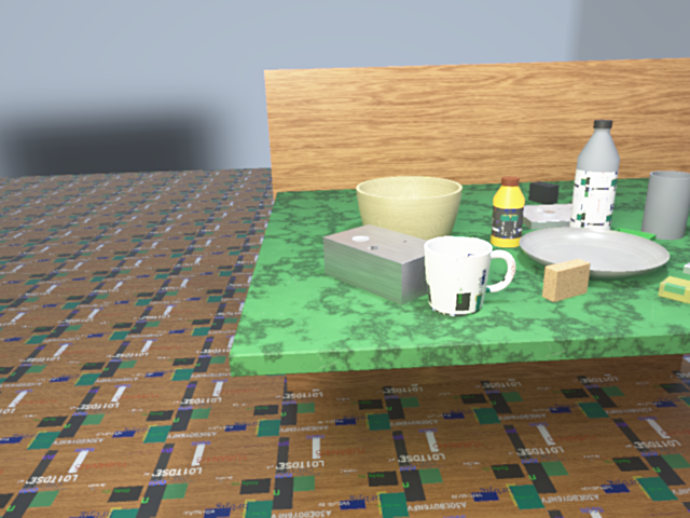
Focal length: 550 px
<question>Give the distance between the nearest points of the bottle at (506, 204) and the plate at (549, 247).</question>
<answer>18 millimetres.</answer>
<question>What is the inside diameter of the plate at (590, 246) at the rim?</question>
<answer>216 millimetres.</answer>
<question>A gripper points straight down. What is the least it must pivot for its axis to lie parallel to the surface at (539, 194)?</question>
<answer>0 degrees.</answer>
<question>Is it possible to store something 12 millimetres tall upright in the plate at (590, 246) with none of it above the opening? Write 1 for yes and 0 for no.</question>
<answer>1</answer>
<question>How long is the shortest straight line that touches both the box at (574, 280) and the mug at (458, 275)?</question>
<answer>46 millimetres.</answer>
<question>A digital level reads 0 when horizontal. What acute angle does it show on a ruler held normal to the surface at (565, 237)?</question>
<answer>52 degrees.</answer>
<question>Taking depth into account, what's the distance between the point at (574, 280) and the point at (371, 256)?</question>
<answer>280 millimetres.</answer>
